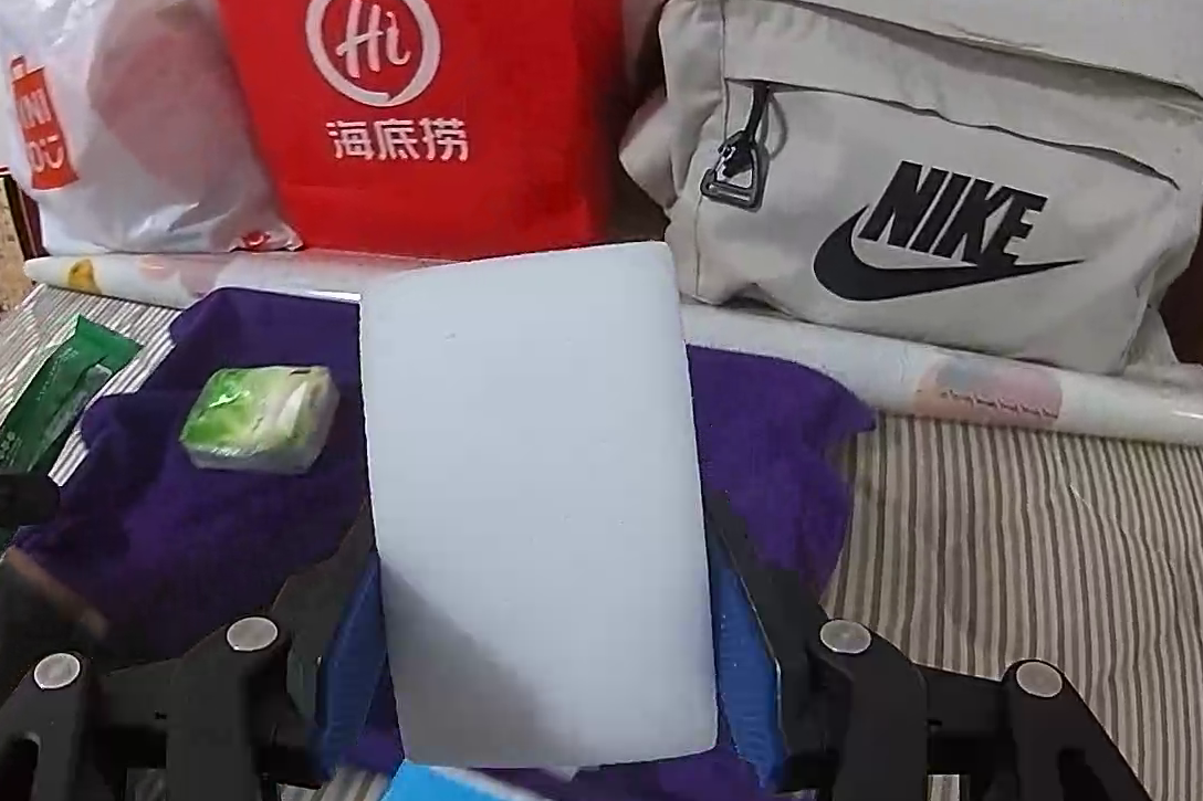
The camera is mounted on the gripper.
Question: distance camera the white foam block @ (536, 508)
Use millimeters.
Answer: 101 mm

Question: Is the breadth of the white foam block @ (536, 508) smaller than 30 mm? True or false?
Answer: False

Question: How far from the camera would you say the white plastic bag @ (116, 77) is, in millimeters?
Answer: 355 mm

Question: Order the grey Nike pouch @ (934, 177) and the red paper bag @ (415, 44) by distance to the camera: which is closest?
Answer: The grey Nike pouch

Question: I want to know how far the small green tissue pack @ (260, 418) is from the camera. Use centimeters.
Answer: 31.6 cm

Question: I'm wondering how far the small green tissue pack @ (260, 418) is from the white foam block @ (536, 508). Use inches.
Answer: 10.2 in

